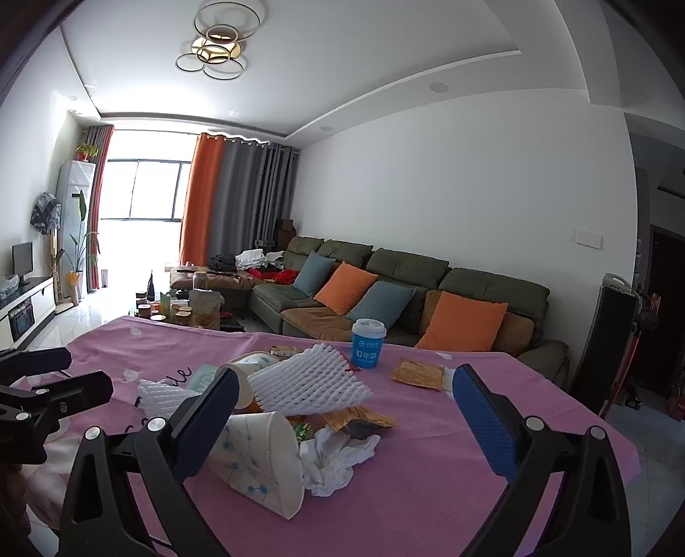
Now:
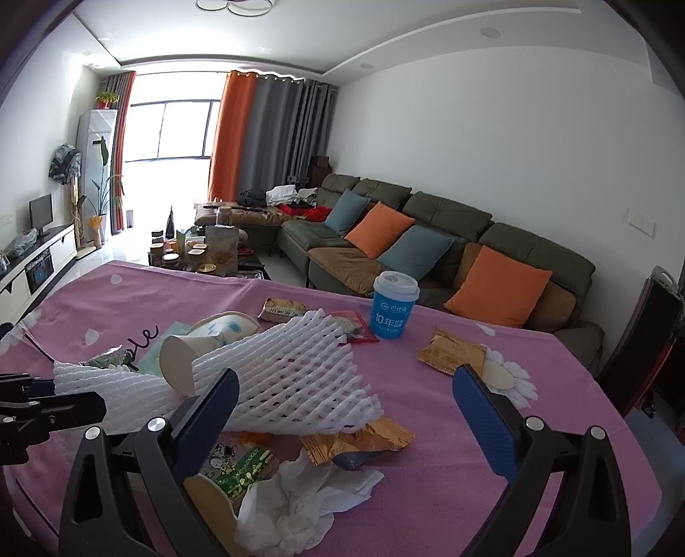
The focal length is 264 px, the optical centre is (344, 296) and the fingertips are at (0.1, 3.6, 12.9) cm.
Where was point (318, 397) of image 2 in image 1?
[333, 389]
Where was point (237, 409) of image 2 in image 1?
[283, 401]
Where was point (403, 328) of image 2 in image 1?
[377, 359]
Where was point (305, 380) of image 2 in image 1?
[322, 381]
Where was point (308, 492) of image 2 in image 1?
[334, 451]
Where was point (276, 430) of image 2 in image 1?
[309, 411]
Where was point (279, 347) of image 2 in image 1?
[302, 365]
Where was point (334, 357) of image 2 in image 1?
[337, 368]
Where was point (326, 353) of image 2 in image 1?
[332, 366]
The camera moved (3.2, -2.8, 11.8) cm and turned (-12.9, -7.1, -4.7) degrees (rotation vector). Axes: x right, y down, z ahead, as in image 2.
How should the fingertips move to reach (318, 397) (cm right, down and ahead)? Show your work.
In image 1: (333, 389)
Lens distortion: small
With the camera's turn undone = (333, 389) rotated by (12.9, 7.1, 4.7) degrees = (361, 326)
Shift in y = 326 - 397 = -71 px
Pixels from centre = 326 - 296 = 30 px
Depth = (focal length * move down - pixels from centre * move ahead) / shift = (264 * (-2.8) - 30 * 11.8) / (-71) = (-739.2 - 354) / (-71) = -1093.2 / (-71) = 15.4 cm
Right of the camera: about -1.6 cm
Down from the camera: about 6.2 cm
From the fingertips = (right, down, depth) - fingertips = (-1.6, 6.2, 15.4) - (0.1, 3.6, 12.9) = (-1.7, 2.6, 2.5) cm
Between the fingers? no
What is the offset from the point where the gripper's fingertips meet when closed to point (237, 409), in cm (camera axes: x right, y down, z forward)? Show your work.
In image 1: (283, 401)
Lens distortion: too large to triangulate
Depth: about 13.7 cm
Right of the camera: about -6.4 cm
Down from the camera: about 6.7 cm
From the fingertips = (right, down, depth) - fingertips = (-6.4, 6.7, 13.7) - (0.1, 3.6, 12.9) = (-6.5, 3.1, 0.8) cm
Between the fingers? no
